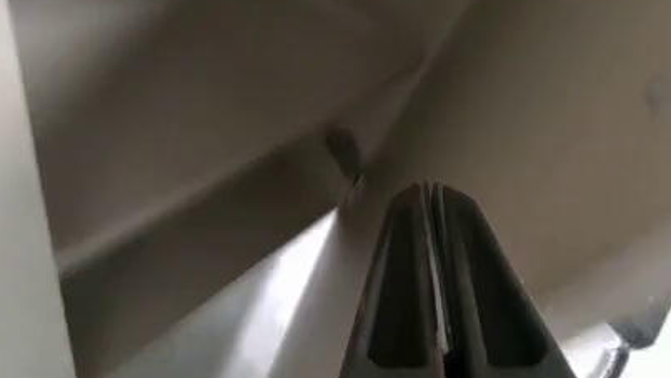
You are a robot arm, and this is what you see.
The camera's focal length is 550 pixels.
The z-distance from the camera to pixel (412, 20) is 20.4 in.
Comparing pixel (295, 222) with pixel (265, 17), the nearer to the camera is pixel (265, 17).
The distance from the camera to pixel (312, 162) is 27.6 in.
